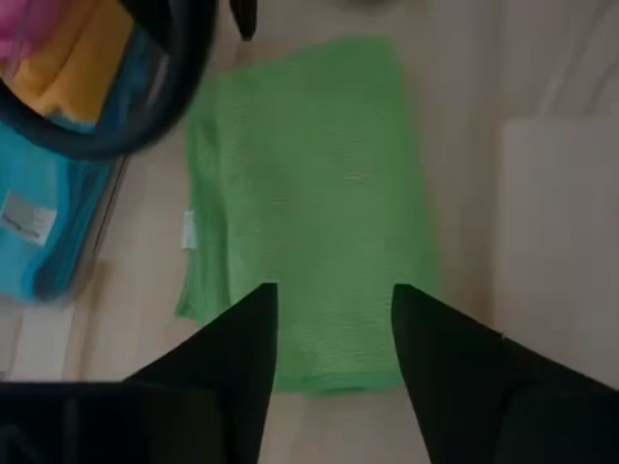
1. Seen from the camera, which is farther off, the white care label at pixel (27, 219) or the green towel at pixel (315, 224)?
the white care label
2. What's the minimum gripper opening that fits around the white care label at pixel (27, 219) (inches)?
around 0.8 in
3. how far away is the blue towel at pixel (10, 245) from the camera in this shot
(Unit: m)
around 0.235 m
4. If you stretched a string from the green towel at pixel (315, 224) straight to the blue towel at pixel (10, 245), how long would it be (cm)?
around 17.9 cm
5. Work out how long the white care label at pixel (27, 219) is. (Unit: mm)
around 29 mm
